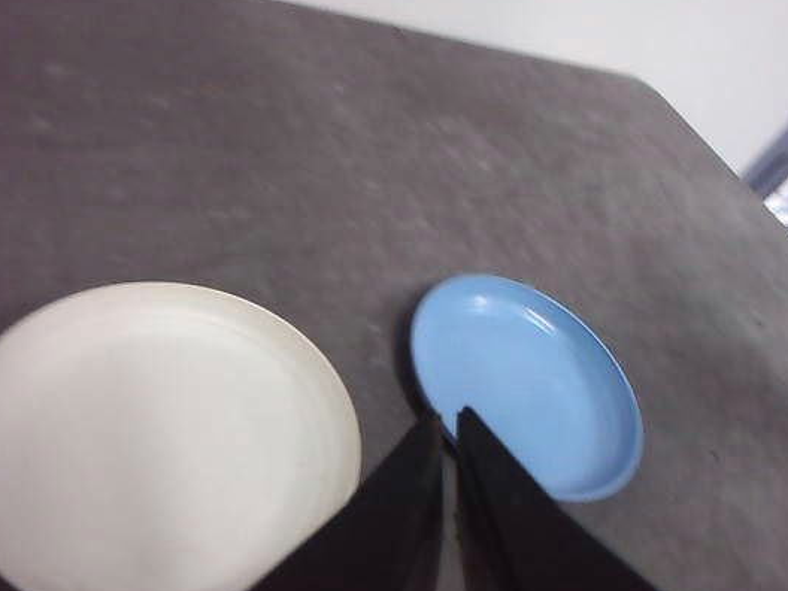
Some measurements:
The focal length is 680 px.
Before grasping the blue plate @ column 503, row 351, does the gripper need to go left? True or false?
False.
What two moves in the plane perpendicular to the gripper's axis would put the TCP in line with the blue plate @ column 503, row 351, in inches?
right 1.7, then down 7.4
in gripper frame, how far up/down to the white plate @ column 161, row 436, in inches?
down 6.0
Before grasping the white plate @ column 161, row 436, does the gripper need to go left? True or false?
True.
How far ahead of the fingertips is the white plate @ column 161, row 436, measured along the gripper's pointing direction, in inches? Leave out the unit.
8.6
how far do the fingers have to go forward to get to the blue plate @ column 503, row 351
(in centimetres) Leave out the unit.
38.8
